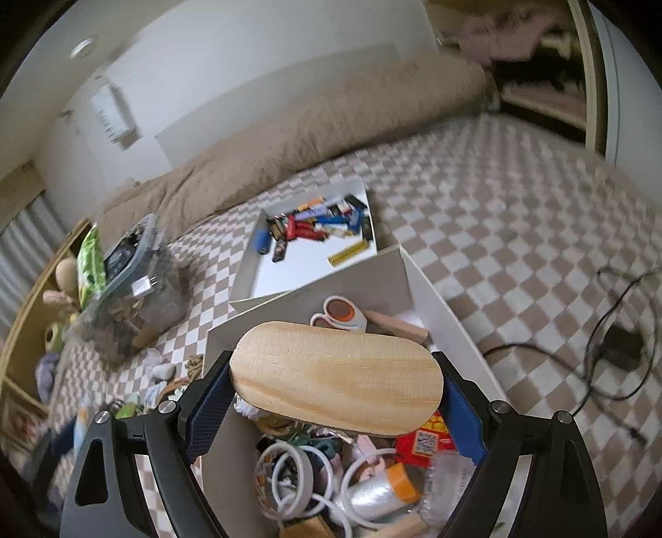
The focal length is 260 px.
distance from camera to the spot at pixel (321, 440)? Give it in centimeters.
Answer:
23.5 cm
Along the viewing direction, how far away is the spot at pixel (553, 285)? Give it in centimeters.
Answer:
27.5 cm
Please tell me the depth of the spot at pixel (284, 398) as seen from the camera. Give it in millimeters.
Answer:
90 mm
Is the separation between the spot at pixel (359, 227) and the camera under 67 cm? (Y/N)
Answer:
Y
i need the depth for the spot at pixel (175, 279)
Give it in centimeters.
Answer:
55.3 cm
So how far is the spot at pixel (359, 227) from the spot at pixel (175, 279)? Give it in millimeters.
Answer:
462 mm
